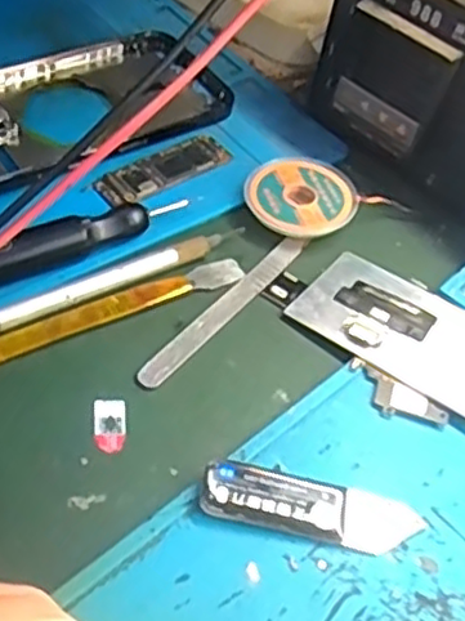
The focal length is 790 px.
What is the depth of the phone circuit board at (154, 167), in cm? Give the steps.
Edge pixels: (102, 196), (220, 144)
Physical size across the view ≈ 5.6 cm
Size in pixels = √((220 - 102)² + (196 - 144)²) = 129 px
Depth = focal length × physical size / size in pixels = 790 × 5.6 / 129 = 34.3 cm
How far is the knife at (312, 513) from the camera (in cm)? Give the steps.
Edge pixels: (203, 474), (425, 527)
Physical size across the view ≈ 7.1 cm
Size in pixels = √((425 - 203)² + (527 - 474)²) = 228 px
Depth = focal length × physical size / size in pixels = 790 × 7.1 / 228 = 24.6 cm
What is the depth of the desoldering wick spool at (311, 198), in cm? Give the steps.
Edge pixels: (243, 185), (398, 205)
Physical size across the view ≈ 6.5 cm
Size in pixels = √((398 - 243)² + (205 - 185)²) = 156 px
Depth = focal length × physical size / size in pixels = 790 × 6.5 / 156 = 32.9 cm
